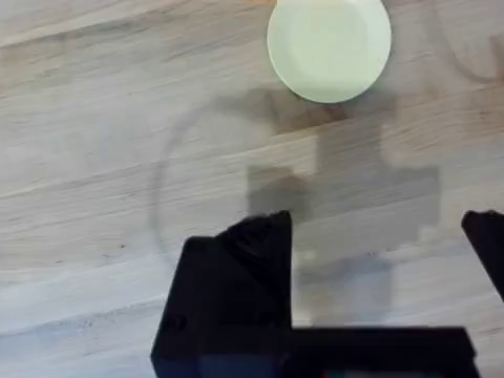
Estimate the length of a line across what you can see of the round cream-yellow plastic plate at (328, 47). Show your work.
True size ≈ 11.4 cm
Opposite edges: (268, 51), (390, 51)
Apparent size = 390 - 268 = 122 px
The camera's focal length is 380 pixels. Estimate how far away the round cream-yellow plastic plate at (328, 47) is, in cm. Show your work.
Distance = focal length · true size / apparent size = 380 · 11.4 / 122 = 35.5 cm
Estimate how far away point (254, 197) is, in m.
0.38
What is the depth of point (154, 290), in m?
0.40
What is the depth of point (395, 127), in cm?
37.4
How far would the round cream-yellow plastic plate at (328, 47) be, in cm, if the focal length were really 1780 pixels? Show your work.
Distance = focal length · true size / apparent size = 1780 · 11.4 / 122 = 166.3 cm
